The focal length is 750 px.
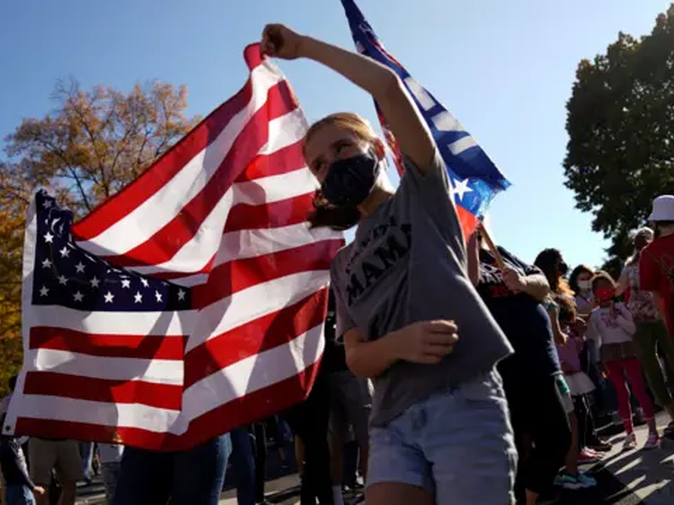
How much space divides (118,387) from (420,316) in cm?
221

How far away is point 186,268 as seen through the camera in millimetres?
4000

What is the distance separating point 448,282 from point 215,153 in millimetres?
2245

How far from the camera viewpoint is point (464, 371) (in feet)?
7.00

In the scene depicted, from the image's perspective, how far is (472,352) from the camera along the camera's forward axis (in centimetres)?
215

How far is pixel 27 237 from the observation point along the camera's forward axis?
13.1 ft

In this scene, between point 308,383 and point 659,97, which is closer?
point 308,383

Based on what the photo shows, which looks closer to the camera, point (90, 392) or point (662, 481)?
point (90, 392)

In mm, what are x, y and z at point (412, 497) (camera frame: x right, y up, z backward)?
(205, -672, -2079)

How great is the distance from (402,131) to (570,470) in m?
4.66

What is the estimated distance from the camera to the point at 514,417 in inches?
173

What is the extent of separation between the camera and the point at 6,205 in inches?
979

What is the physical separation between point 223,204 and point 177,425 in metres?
1.24

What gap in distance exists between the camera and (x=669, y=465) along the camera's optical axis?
6.10 m

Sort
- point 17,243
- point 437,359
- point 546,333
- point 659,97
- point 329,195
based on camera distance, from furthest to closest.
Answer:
point 659,97
point 17,243
point 546,333
point 329,195
point 437,359

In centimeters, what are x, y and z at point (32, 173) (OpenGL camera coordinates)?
(-987, 258, -2394)

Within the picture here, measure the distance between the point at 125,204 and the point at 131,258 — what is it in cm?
30

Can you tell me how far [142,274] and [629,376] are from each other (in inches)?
229

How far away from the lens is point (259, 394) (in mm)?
3532

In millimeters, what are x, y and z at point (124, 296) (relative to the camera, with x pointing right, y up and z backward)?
(-1136, -236, -3962)

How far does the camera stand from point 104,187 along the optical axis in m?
23.9

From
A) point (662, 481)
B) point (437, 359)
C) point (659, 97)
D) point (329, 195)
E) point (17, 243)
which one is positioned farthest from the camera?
point (659, 97)

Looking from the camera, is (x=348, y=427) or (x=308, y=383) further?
(x=348, y=427)
